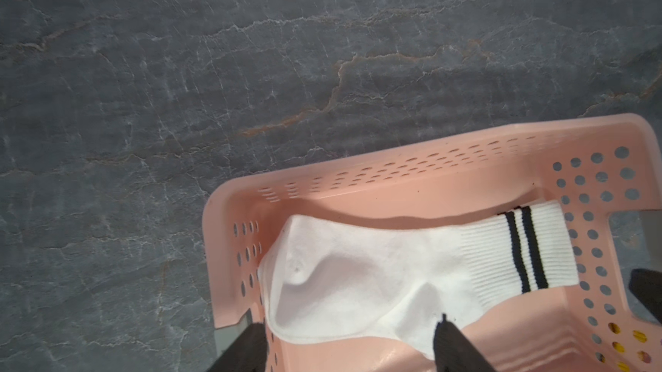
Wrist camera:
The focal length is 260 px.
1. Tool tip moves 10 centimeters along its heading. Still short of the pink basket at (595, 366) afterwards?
no
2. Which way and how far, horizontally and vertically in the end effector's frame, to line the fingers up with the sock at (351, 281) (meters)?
right: 0.004 meters and down: 0.049 meters
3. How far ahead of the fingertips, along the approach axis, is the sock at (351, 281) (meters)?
0.076 meters
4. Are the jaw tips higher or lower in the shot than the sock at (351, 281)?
lower
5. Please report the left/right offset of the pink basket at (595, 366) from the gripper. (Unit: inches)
right: 8.7 inches
